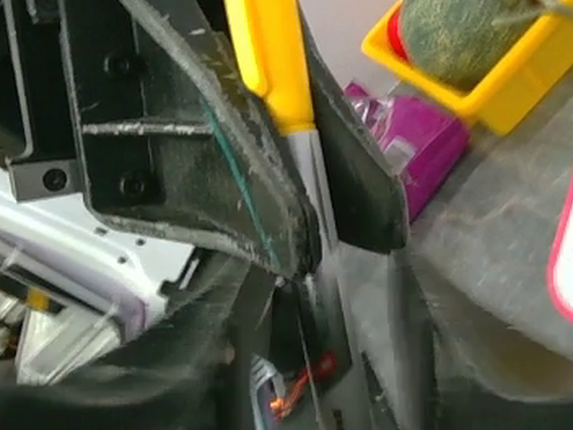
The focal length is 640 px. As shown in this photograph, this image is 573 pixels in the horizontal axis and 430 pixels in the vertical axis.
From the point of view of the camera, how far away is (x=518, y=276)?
17.67 inches

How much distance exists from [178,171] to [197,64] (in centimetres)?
3.6

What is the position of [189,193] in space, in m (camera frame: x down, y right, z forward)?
(-0.005, -0.022, 0.149)

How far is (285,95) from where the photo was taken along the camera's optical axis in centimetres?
11.7

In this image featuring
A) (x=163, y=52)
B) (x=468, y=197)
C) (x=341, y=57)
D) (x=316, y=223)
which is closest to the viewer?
(x=316, y=223)

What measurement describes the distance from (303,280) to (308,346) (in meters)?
0.01

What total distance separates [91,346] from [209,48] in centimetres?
87.0

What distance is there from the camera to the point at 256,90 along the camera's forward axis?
0.12 meters

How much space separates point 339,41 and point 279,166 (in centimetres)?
69.1

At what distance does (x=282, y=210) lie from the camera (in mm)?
111

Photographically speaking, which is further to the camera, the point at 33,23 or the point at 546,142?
the point at 546,142

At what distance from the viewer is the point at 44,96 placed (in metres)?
0.17

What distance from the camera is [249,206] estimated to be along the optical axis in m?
0.12

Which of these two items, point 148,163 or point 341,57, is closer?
point 148,163

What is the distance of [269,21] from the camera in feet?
0.38

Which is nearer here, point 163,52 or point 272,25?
point 272,25

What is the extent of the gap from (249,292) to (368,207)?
0.03 m

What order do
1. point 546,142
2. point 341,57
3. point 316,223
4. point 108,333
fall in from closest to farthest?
1. point 316,223
2. point 546,142
3. point 341,57
4. point 108,333

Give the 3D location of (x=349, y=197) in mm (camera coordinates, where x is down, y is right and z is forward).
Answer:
(-3, 12, 120)

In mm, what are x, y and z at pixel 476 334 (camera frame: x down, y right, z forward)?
(16, 25, 84)

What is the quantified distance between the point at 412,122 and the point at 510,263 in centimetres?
15.6

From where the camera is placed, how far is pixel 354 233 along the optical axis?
12.1 cm

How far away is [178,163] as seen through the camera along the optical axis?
151 millimetres
